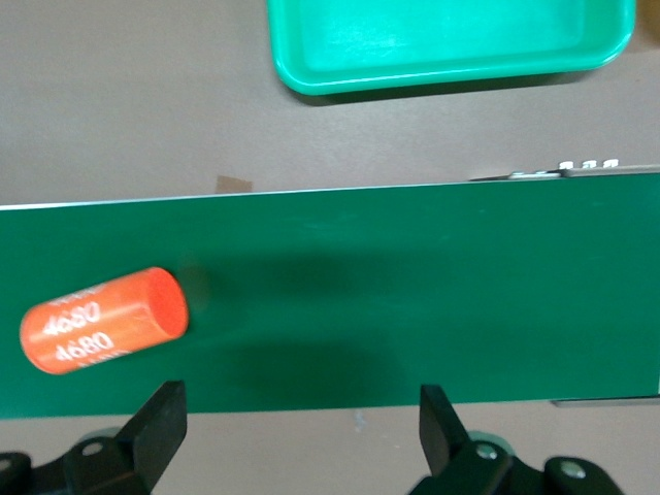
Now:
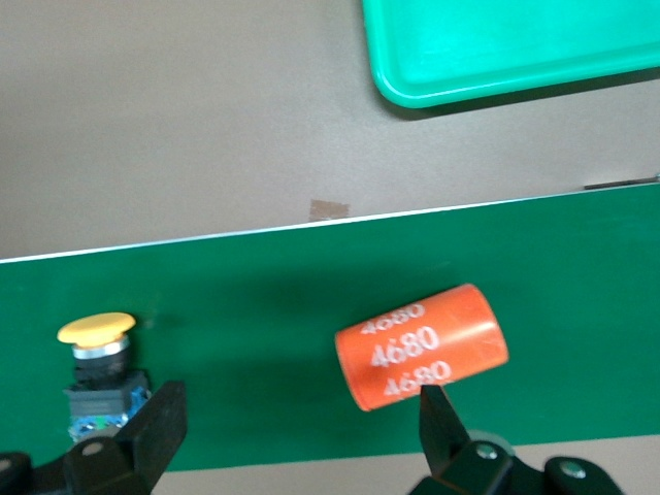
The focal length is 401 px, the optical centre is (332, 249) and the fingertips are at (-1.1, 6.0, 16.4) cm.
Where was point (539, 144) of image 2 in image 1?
[431, 137]
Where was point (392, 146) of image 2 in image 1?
[294, 130]
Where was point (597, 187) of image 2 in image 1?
[480, 180]
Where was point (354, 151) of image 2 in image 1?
[259, 131]
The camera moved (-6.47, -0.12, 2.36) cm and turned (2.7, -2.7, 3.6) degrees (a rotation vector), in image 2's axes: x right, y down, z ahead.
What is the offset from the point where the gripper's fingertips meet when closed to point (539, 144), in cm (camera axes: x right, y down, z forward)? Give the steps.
Same point in image 1: (431, 137)
Lens distortion: small
Without the rotation = (431, 137) rotated by (-2.7, 2.7, -3.6) degrees = (443, 149)
Shift in x = 443 - 539 = -96 px
Pixels from centre = 443 - 332 = 111 px
Depth = (focal length * move right - pixels from centre * move ahead) / shift = (401 * (-6.47) - 111 * 2.36) / (-96) = (-2594.47 - 261.96) / (-96) = -2856.43 / (-96) = 29.8 cm
Right of the camera ~ 15.6 cm
Down from the camera ~ -7.8 cm
Offset = (right, down, depth) - fingertips = (15.6, -7.8, 29.8) - (-1.1, 6.0, 16.4) = (16.7, -13.8, 13.4) cm
Between the fingers? no
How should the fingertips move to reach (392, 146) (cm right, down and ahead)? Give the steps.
Same point in image 1: (294, 130)
Lens distortion: small
Without the rotation = (294, 130) rotated by (-2.7, 2.7, -3.6) degrees = (307, 153)
Shift in x = 307 - 392 = -85 px
Pixels from centre = 307 - 332 = -25 px
Depth = (focal length * move right - pixels from centre * move ahead) / shift = (401 * (-6.47) - (-25) * 2.36) / (-85) = (-2594.47 - (-59)) / (-85) = -2535.47 / (-85) = 29.8 cm
Right of the camera = (x - centre x) * depth / focal length = (392 - 332) * 29.8 / 401 = 4.5 cm
Down from the camera = (y - centre y) * depth / focal length = (146 - 249) * 29.8 / 401 = -7.7 cm
Offset = (right, down, depth) - fingertips = (4.5, -7.7, 29.8) - (-1.1, 6.0, 16.4) = (5.6, -13.7, 13.4) cm
Between the fingers? no
